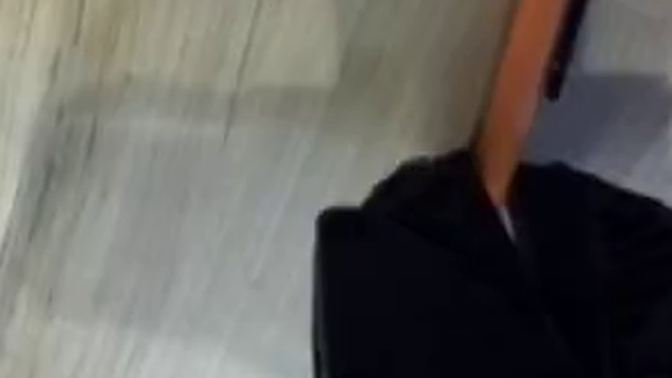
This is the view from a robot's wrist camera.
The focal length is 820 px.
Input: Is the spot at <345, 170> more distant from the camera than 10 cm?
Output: yes
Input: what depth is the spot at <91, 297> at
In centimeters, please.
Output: 22.8 cm
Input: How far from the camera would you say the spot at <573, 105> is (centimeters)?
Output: 20.3 cm
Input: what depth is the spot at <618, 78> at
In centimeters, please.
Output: 20.0 cm
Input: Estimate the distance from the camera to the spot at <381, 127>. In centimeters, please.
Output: 20.5 cm
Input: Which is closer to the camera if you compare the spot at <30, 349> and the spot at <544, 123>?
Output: the spot at <544, 123>
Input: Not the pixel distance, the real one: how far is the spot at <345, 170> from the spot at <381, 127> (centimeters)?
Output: 1.5 cm
